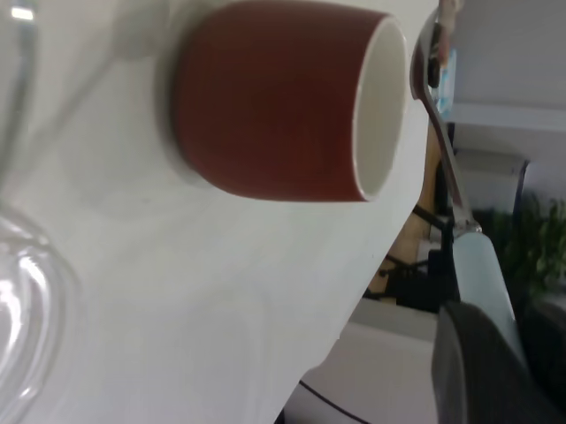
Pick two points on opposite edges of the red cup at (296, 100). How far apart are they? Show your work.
Actual size ≈ 11.6 cm
Edge pixels: (170, 94), (405, 106)
Size in pixels = √((405 − 170)² + (106 − 94)²) = 235 px
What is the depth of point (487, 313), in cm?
11.7
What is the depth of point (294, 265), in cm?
42.0
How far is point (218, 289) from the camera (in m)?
0.319
